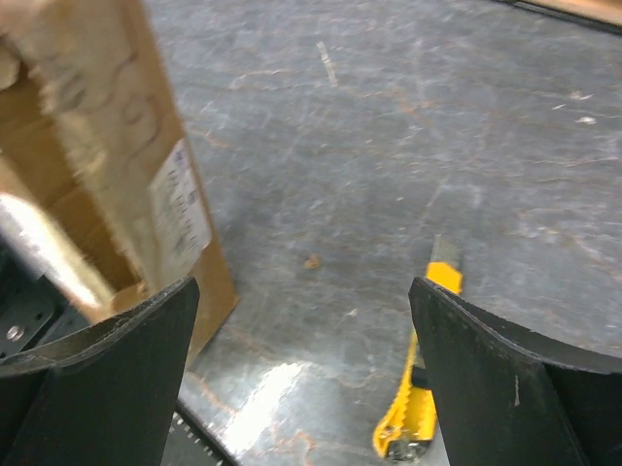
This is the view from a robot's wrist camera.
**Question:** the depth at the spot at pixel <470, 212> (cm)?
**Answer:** 28.1 cm.

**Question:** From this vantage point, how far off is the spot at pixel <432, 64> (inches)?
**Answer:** 13.6 in.

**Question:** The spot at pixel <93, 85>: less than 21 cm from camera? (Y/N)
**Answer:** Y.

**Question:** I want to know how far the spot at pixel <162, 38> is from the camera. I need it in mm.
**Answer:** 459 mm.

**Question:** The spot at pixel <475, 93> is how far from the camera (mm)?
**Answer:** 323 mm.

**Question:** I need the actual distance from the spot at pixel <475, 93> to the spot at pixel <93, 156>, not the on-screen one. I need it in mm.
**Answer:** 309 mm.

